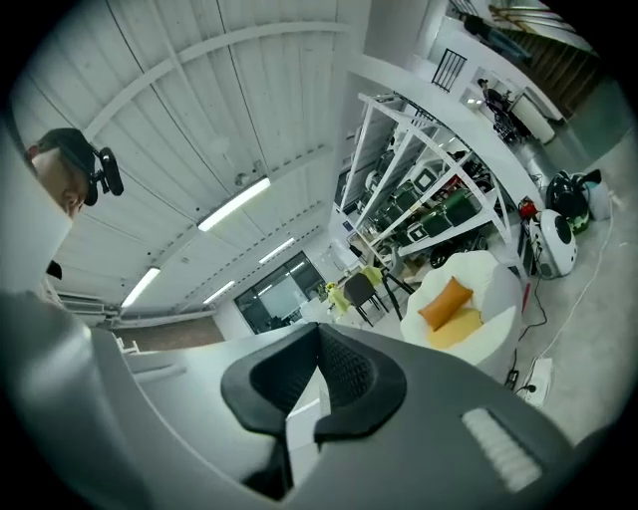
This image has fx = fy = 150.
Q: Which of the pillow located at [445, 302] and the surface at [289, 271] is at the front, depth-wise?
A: pillow located at [445, 302]
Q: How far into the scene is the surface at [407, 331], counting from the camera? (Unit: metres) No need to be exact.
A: 0.98
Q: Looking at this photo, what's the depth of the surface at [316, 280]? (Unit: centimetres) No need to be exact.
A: 529
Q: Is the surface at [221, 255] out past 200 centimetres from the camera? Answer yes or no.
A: yes
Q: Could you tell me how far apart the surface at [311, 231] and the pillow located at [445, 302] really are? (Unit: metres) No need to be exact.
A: 4.84
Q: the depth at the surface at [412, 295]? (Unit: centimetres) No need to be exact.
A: 113
